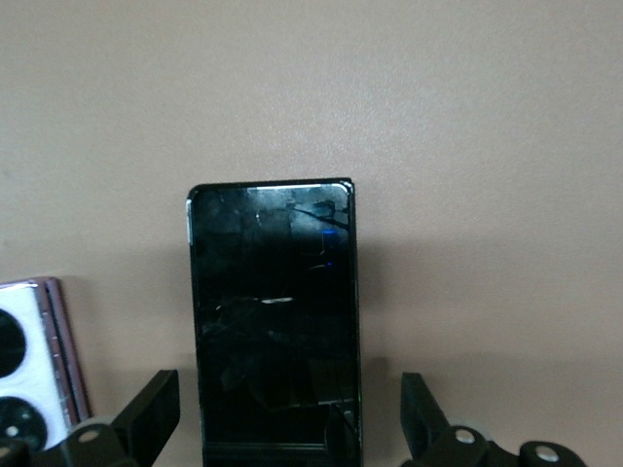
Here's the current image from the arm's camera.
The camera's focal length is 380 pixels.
1. What distance is the spot at (9, 125) from the camera at? Give it in millimeters.
167 millimeters
2. does the spot at (110, 149) exceed 300 millimeters in distance from the camera
Yes or no?
no
3. distance from the spot at (567, 220) to the spot at (110, 149)? Give it in millimeters.
202 millimeters
